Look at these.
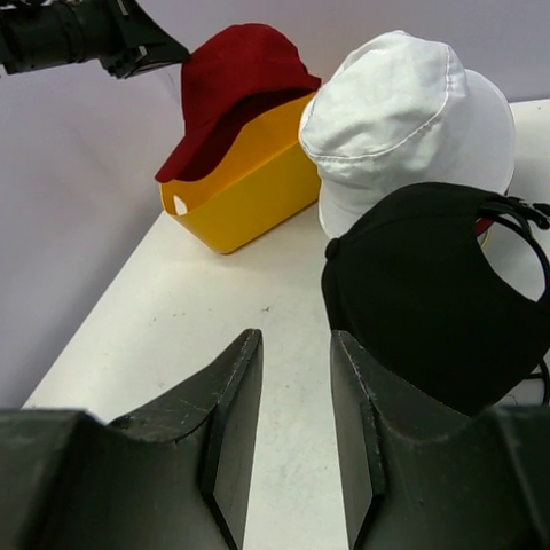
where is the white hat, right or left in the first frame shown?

right

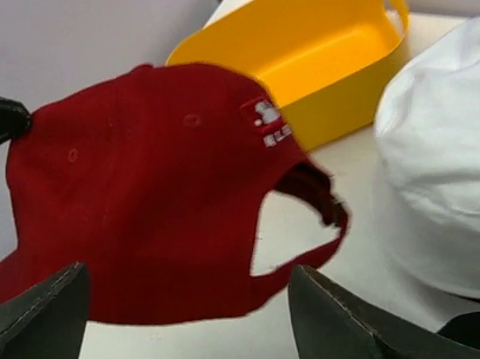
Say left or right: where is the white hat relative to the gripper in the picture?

right

